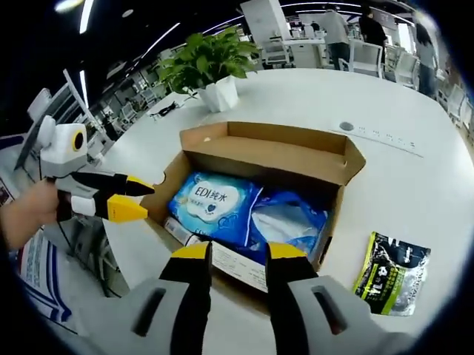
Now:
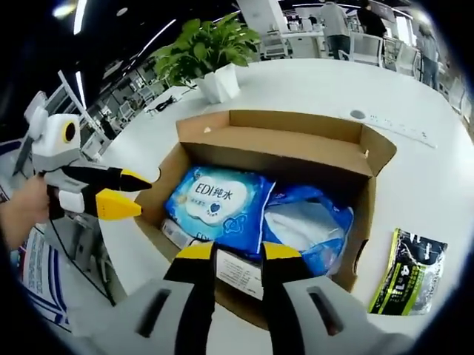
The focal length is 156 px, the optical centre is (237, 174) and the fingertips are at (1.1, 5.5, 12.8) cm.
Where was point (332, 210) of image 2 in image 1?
[309, 212]
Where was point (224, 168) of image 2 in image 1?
[220, 175]
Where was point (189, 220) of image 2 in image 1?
[189, 218]
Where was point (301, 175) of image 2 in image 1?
[284, 182]
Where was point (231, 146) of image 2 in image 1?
[226, 157]
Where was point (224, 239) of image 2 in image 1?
[218, 234]
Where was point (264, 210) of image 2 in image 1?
[251, 211]
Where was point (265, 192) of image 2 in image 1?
[253, 196]
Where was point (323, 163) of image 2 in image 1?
[301, 173]
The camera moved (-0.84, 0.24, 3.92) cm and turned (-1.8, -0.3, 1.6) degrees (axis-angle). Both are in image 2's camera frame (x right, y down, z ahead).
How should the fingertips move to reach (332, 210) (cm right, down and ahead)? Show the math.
In image 1: (309, 212)
Lens distortion: too large to triangulate
Depth ≈ 13.7 cm
Right of the camera ≈ 9.7 cm
Down from the camera ≈ 3.7 cm
From the fingertips = (right, down, depth) - fingertips = (9.7, 3.7, 13.7) - (1.1, 5.5, 12.8) = (8.6, -1.8, 0.9) cm
Between the fingers? no
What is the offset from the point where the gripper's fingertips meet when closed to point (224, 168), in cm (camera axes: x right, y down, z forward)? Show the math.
In image 1: (220, 175)
Lens distortion: small
With the camera's turn undone = (220, 175) rotated by (1.8, 0.3, -1.6) degrees = (221, 171)
Parallax in x = 221 - 224 = -3 px, too small to triangulate
Depth ≈ 25.2 cm
Right of the camera ≈ -2.3 cm
Down from the camera ≈ -0.9 cm
From the fingertips = (right, down, depth) - fingertips = (-2.3, -0.9, 25.2) - (1.1, 5.5, 12.8) = (-3.4, -6.4, 12.4) cm
Between the fingers? no
